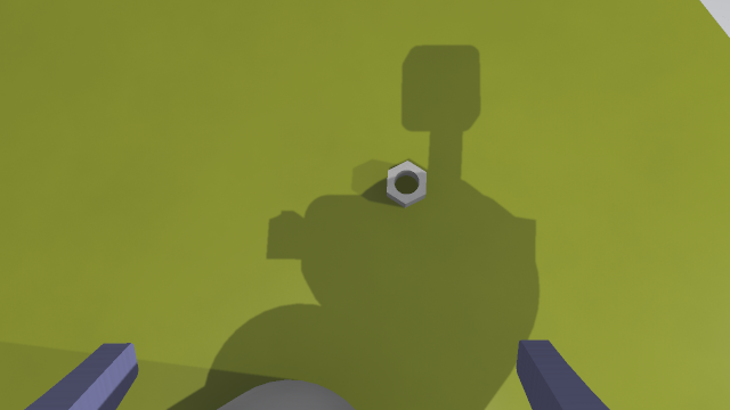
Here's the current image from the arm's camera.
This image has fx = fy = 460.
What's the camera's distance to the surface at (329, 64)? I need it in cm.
25.5 cm
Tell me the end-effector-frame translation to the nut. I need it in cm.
right by 3.1 cm; up by 0.7 cm; forward by 13.9 cm
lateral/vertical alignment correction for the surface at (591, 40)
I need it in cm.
right by 12.9 cm; up by 7.1 cm
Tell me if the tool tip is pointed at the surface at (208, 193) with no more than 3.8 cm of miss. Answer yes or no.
no
